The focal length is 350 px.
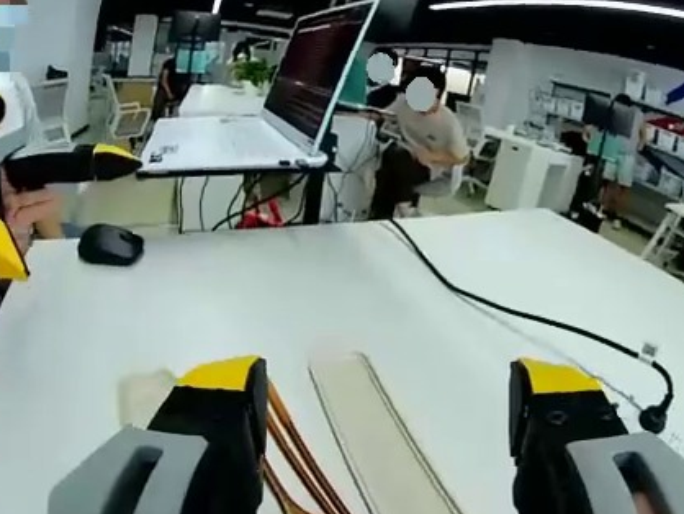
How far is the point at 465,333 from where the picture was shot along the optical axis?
0.370m

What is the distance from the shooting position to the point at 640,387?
27.4cm

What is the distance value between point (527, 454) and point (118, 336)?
0.334m

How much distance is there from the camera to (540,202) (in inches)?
118.86

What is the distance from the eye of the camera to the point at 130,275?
1.183 feet

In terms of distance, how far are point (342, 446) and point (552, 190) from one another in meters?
3.577

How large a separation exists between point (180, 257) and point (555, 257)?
643mm

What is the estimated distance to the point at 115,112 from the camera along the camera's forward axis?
2.294 metres

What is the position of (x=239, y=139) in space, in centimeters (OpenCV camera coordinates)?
(-17.2, -18.5, 52.6)

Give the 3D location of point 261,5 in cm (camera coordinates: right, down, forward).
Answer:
(-133.5, -358.0, 399.6)

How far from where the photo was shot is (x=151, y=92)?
349.6 cm

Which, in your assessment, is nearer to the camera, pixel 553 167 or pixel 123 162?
pixel 123 162

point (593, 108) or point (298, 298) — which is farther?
point (593, 108)

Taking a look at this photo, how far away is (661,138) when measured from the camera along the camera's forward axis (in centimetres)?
268.0

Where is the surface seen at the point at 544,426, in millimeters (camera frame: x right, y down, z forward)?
(48, 45, 69)

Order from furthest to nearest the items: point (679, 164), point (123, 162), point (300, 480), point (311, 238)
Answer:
point (679, 164), point (311, 238), point (123, 162), point (300, 480)

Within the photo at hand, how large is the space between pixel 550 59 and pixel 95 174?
5.605m

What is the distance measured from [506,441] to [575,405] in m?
0.214

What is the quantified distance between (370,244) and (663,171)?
4471mm

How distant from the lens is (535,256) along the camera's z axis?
0.579m

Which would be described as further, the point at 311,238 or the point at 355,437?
the point at 311,238

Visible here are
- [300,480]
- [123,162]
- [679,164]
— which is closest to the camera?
[300,480]

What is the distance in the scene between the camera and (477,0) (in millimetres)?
3139
